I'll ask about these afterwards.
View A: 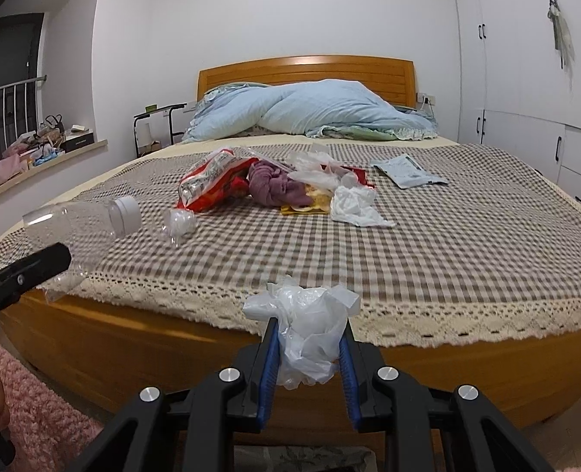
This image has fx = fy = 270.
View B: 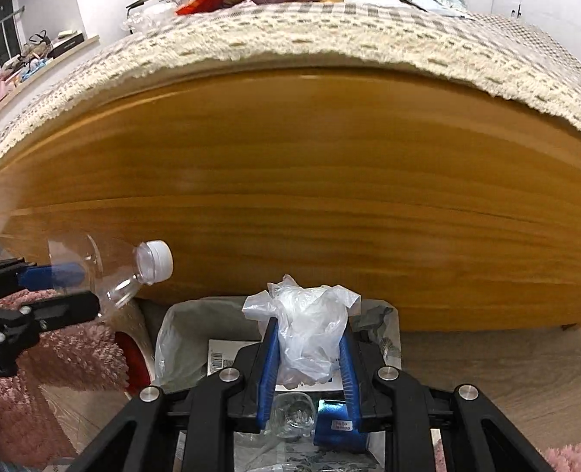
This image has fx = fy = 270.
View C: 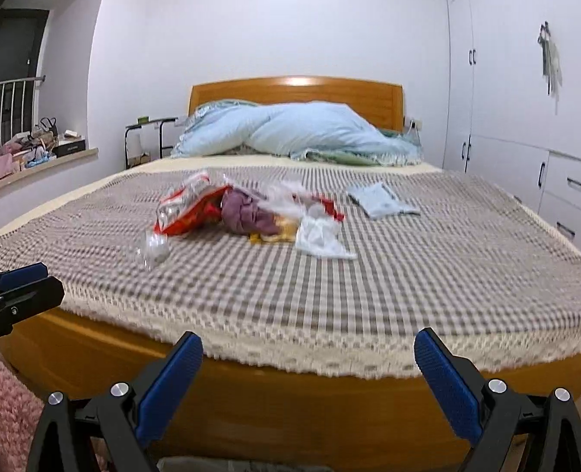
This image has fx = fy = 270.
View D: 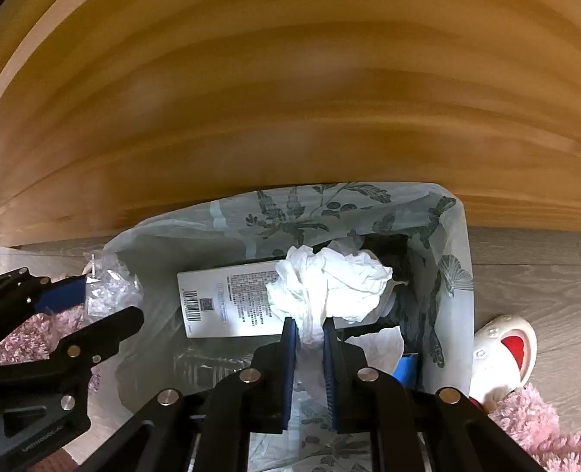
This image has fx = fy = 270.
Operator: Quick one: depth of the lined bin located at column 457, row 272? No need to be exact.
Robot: Around 5 in.
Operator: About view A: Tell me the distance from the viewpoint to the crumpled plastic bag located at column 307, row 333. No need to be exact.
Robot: Around 4 in.
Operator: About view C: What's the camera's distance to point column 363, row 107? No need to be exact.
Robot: Around 74 in.
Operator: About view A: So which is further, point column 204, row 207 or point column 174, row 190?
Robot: Point column 174, row 190.
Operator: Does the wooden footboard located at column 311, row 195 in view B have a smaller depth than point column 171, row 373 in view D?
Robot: Yes.
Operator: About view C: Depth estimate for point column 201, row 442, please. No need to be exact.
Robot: Around 11 in.
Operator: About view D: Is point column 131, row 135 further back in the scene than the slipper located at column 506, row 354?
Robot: No.
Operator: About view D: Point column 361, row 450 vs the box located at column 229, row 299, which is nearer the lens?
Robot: Point column 361, row 450.
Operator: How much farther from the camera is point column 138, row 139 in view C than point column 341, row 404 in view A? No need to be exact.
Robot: 64 in.
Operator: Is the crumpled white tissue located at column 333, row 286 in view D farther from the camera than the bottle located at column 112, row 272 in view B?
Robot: No.
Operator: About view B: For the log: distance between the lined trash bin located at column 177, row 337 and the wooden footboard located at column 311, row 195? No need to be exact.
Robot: Around 9 in.
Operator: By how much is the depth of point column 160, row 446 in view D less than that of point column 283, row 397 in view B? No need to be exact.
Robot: 10 in.
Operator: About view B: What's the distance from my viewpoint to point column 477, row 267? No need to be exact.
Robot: Around 8 in.
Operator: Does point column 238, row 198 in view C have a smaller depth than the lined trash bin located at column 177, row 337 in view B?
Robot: No.
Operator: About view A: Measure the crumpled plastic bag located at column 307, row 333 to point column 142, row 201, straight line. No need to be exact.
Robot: Around 17 in.
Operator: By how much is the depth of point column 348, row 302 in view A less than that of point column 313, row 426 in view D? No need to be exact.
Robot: 3 in.
